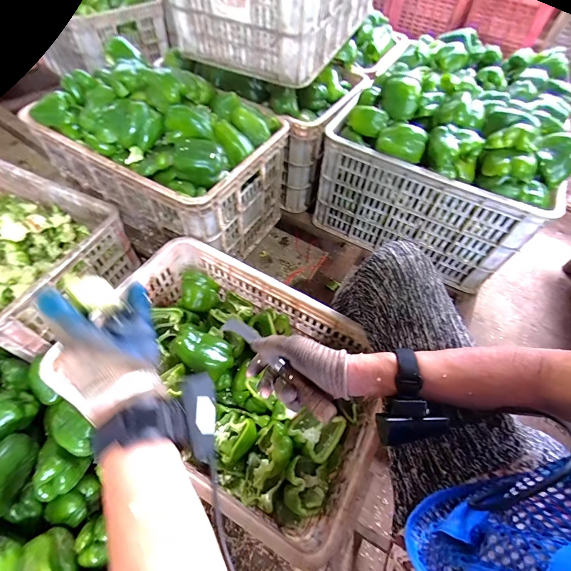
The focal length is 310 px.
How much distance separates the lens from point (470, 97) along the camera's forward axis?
664 mm

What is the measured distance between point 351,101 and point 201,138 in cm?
38.7

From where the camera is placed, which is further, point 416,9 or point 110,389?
point 416,9

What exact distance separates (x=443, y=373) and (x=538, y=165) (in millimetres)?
538

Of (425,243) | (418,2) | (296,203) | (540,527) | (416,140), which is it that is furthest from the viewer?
(418,2)

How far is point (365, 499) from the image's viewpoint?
0.651 metres

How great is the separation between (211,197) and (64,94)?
1.338ft

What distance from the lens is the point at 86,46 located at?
3.445ft

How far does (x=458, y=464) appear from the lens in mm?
354

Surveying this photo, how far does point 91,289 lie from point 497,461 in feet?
1.634

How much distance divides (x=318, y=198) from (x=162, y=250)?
440mm

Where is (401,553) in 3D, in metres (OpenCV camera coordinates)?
(0.113, 0.261, 0.304)

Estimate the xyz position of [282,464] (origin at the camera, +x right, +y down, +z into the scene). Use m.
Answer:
(-0.005, 0.274, 0.479)

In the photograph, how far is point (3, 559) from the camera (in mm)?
459

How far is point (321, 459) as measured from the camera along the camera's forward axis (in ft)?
1.670

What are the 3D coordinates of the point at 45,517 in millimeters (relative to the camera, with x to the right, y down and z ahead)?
(-430, 415, 560)

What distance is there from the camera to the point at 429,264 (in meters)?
0.421

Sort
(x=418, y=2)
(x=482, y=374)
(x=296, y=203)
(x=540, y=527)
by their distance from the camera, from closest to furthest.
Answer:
(x=540, y=527) < (x=482, y=374) < (x=296, y=203) < (x=418, y=2)

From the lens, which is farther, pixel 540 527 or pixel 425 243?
pixel 425 243

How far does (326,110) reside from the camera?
2.585 ft

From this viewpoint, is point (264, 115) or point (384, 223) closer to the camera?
point (264, 115)

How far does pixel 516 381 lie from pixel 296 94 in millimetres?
728

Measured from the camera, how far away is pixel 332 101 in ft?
2.612
